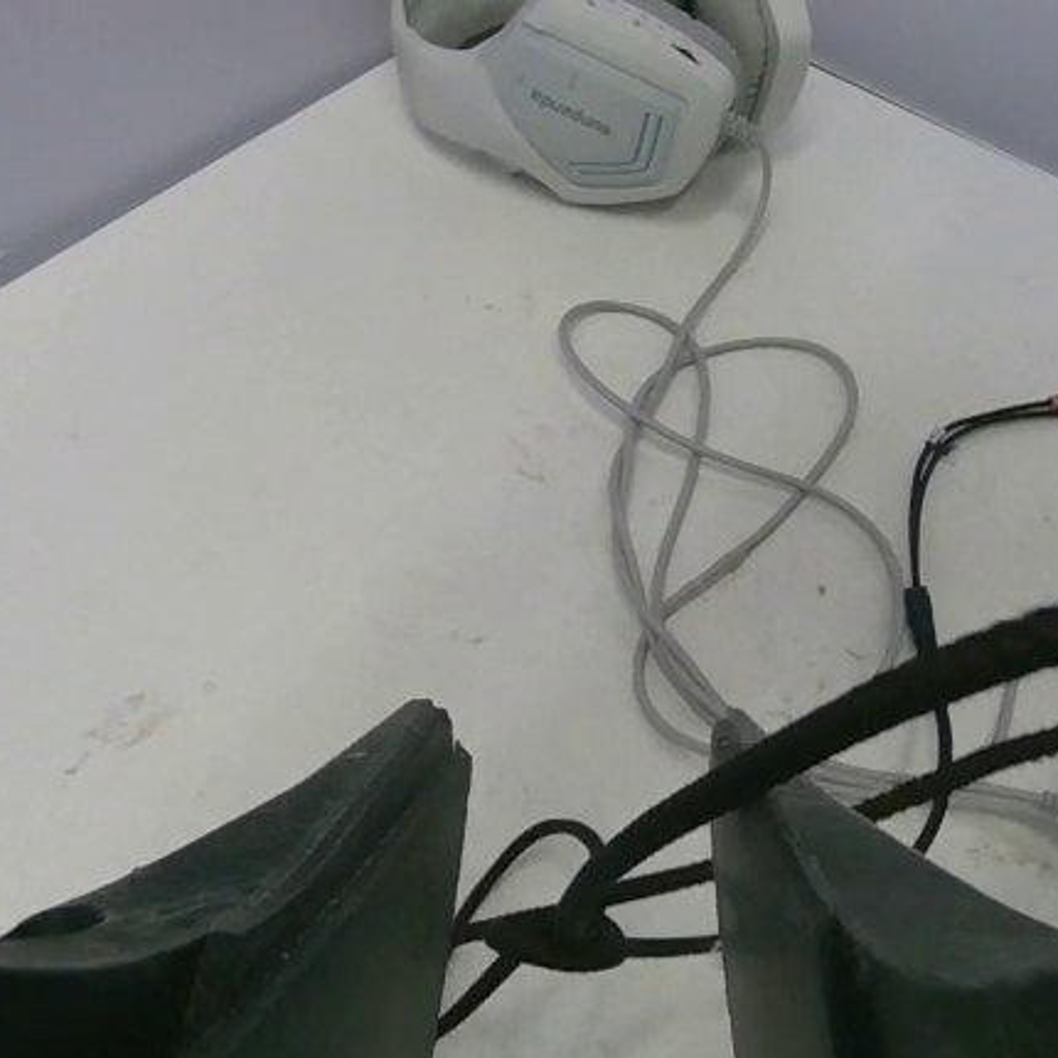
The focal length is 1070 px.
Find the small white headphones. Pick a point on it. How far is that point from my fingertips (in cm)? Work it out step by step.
Where the fingertips would meet: at (577, 725), depth ≈ 14.9 cm
Small white headphones: at (594, 92), depth ≈ 45.9 cm
Ahead = object depth - fingertip depth = 45.9 - 14.9 = 31.0 cm
Right of the fingertips ≈ -0.3 cm
Down from the fingertips ≈ -23.8 cm
Total distance = √(ahead² + right² + down²) = √(31.0² + (-0.3)² + (-23.8)²) = 39.1 cm
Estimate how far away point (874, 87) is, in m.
0.655
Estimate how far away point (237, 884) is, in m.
0.082
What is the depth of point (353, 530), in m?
0.405
